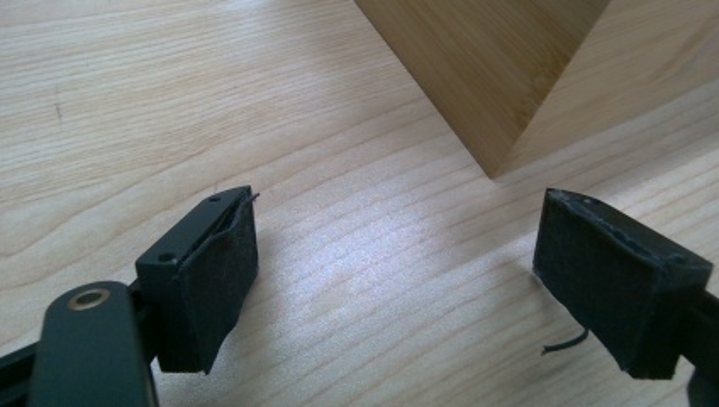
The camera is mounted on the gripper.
At what distance from the camera does pixel column 568, row 138 appear in cm?
Answer: 11.7 cm
Straight-line distance, pixel column 568, row 138 to pixel column 557, row 326 in cm?
Answer: 5.9 cm
Pixel column 557, row 326 — depth in cm?
Answer: 9.7 cm
